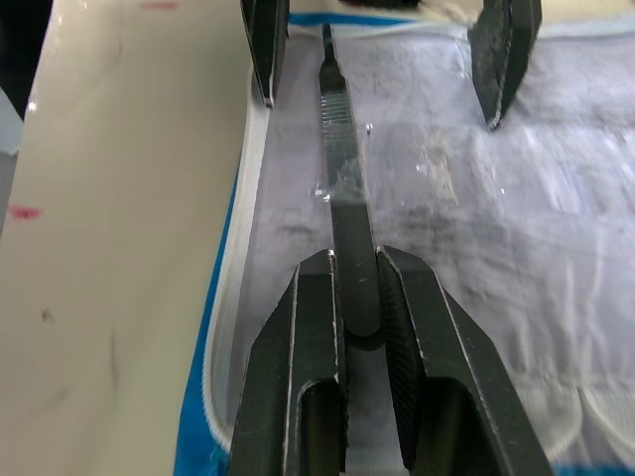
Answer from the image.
additional distance the surface at 307,65 beyond the slim flat metal instrument seen at 342,189 (cm)	3.5
the surface at 92,422 z-depth (cm)	10.0
the surface at 619,276 observed depth (cm)	11.4
farther object (the surface at 533,307 | the surface at 403,142)	surface at 403,142
estimated 3D distance, the surface at 585,191 to the slim flat metal instrument seen at 342,189 (cm)	8.3
camera depth of the surface at 585,191 (cm)	13.0
the surface at 115,352 depth (from camera) (cm)	10.8
est. distance the surface at 533,307 to the surface at 403,142 (cm)	6.7
